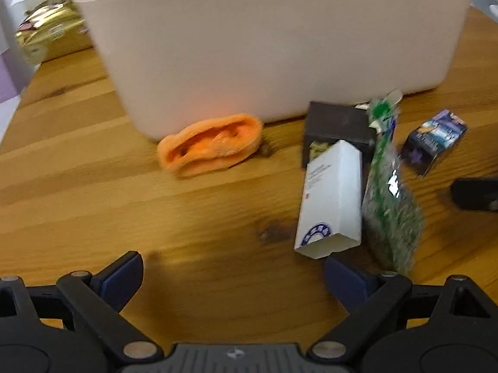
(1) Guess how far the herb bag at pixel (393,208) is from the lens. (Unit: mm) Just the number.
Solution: 131
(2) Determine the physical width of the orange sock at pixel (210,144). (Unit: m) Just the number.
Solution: 0.033
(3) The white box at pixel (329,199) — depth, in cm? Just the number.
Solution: 15.1
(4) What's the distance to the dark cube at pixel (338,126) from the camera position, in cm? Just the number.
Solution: 17.9
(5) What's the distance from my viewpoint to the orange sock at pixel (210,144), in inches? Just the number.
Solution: 7.6
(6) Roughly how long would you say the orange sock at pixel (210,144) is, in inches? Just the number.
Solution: 2.5
